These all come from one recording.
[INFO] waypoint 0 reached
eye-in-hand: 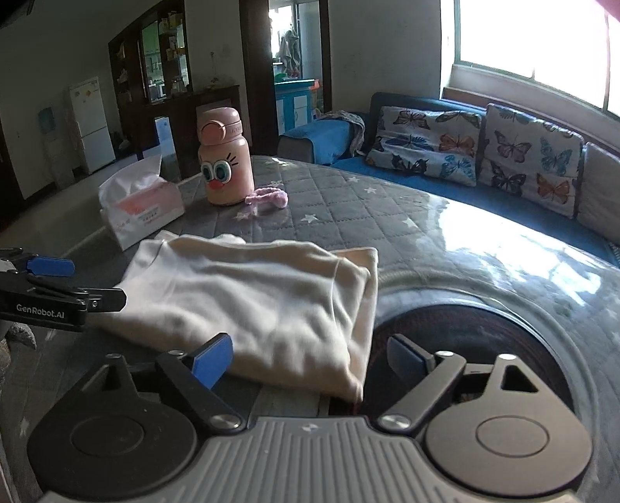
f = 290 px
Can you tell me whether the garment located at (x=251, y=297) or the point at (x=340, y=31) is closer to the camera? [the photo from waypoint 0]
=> the garment located at (x=251, y=297)
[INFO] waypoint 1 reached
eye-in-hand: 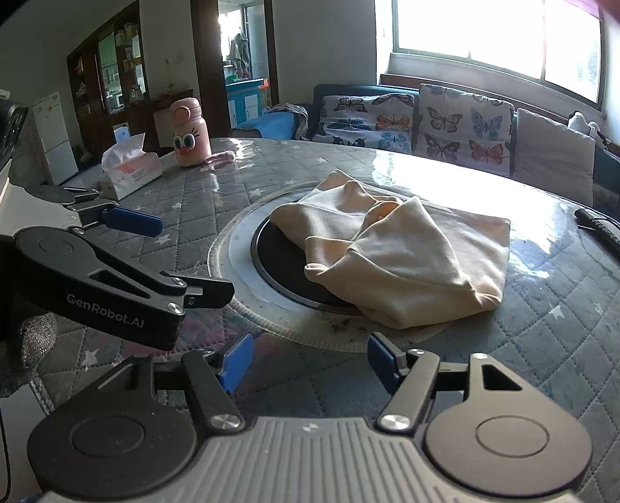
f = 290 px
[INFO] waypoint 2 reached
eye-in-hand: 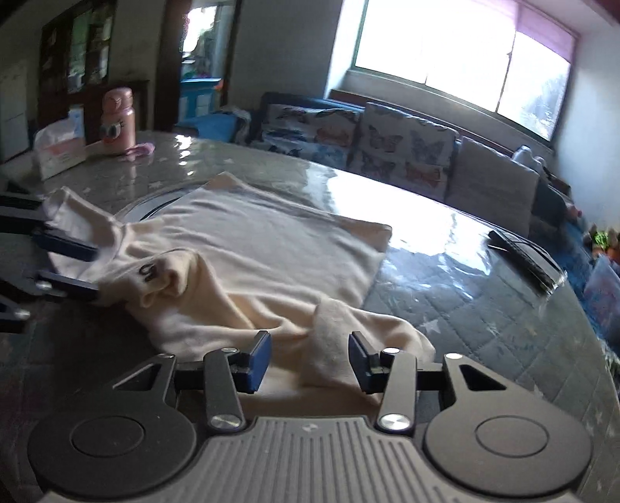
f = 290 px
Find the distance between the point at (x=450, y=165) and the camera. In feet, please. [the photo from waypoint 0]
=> 4.3 feet
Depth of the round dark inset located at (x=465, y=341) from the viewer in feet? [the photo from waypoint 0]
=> 0.7 feet
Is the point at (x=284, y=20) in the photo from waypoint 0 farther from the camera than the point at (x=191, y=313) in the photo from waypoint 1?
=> yes
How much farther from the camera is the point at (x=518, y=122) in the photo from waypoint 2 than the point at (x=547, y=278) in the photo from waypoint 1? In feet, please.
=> 5.7 feet
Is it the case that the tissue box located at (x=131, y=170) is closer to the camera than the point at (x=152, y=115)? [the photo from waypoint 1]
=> yes
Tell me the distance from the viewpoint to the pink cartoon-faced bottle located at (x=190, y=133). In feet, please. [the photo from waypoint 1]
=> 1.8 feet
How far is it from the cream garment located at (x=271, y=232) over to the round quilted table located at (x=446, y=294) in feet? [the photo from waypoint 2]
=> 0.7 feet
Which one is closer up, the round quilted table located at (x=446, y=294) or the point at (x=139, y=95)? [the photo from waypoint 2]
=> the round quilted table located at (x=446, y=294)
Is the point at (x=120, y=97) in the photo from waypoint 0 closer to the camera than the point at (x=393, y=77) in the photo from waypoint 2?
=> no
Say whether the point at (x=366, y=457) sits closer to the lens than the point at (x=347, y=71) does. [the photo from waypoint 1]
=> yes
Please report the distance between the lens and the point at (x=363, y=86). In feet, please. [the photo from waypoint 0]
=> 5.7 feet
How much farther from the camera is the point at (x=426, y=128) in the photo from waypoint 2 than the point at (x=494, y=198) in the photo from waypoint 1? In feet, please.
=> 3.7 feet
